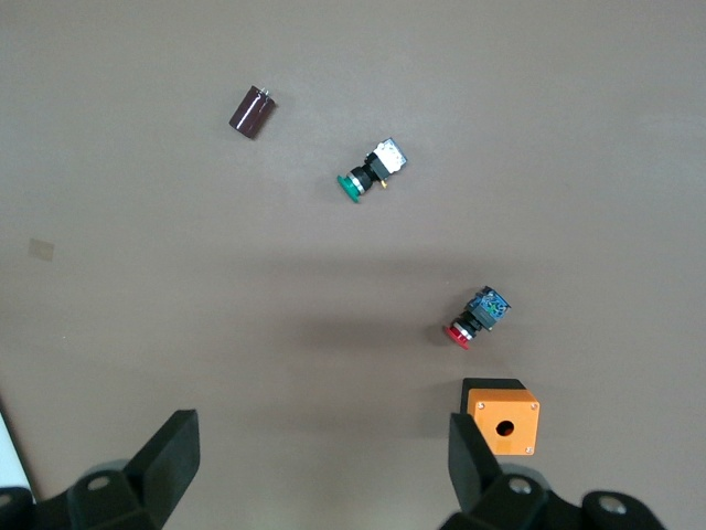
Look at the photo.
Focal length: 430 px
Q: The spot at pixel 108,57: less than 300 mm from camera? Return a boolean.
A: False
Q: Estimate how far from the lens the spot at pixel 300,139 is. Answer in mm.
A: Seen from the camera, the spot at pixel 300,139 lies at a depth of 504 mm.
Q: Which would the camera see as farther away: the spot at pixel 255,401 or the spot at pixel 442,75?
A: Of the spot at pixel 255,401 and the spot at pixel 442,75, the more distant from the viewpoint is the spot at pixel 255,401.
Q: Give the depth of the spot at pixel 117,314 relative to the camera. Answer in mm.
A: The distance between the lens and the spot at pixel 117,314 is 546 mm.
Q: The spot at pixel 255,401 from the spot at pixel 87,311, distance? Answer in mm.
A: The estimated distance from the spot at pixel 87,311 to the spot at pixel 255,401 is 245 mm.
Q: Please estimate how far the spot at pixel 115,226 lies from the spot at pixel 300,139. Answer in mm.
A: The distance separating the spot at pixel 115,226 and the spot at pixel 300,139 is roughly 254 mm.
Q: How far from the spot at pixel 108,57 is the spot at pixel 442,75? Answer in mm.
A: A straight line from the spot at pixel 442,75 to the spot at pixel 108,57 would be 385 mm long.
